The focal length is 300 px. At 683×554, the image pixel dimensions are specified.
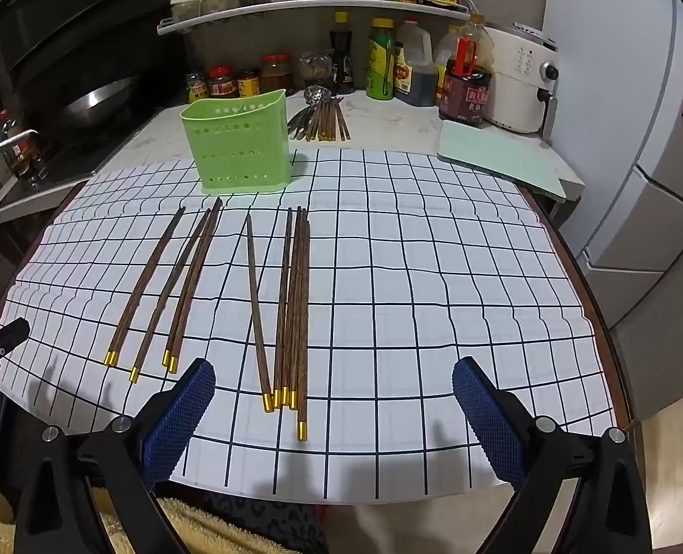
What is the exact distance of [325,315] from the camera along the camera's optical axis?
0.930 ft

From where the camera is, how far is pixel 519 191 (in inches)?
17.42

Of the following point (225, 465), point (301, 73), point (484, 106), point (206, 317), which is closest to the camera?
point (225, 465)

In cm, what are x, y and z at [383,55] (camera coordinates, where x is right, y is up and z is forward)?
(11.1, 56.5, 59.6)

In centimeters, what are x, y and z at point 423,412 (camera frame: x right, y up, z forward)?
(6.9, -11.3, 22.5)

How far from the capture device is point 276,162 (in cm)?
38.3

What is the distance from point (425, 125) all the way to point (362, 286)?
0.487 metres

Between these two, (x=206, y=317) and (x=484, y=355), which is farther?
(x=206, y=317)

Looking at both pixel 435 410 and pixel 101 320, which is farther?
pixel 101 320

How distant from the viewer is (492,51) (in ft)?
1.516

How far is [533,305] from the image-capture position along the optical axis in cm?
29.1

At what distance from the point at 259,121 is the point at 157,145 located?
1.367 feet

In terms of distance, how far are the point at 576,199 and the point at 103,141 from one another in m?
1.279

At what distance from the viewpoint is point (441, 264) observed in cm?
32.8

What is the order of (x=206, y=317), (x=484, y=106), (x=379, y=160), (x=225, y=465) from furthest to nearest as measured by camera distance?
1. (x=484, y=106)
2. (x=379, y=160)
3. (x=206, y=317)
4. (x=225, y=465)

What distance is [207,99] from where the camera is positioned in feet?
1.170

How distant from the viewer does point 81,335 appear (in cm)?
24.9

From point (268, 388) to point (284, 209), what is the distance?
23.5 cm

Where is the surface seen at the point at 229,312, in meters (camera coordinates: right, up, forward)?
(-0.112, -0.036, 0.281)

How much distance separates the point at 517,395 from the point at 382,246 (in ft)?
0.726

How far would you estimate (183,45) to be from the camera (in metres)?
0.583

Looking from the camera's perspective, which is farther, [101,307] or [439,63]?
[439,63]

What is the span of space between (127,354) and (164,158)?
1.463 feet
